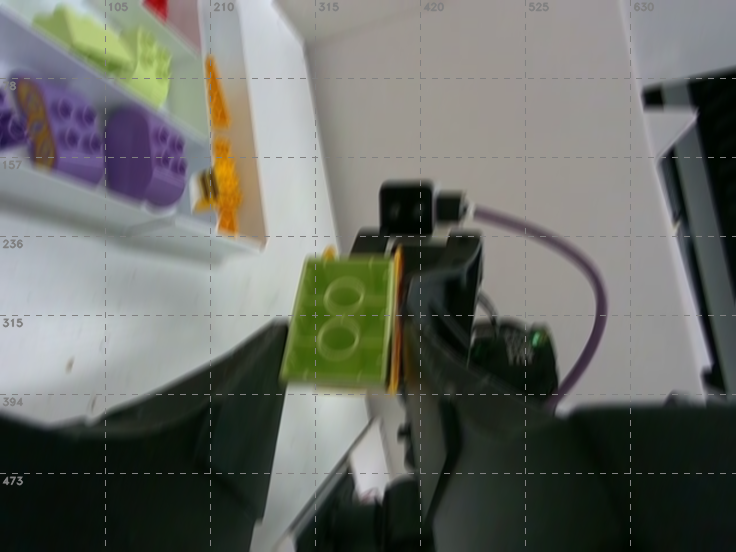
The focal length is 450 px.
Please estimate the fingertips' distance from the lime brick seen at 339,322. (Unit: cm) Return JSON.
{"value_cm": 0.6}
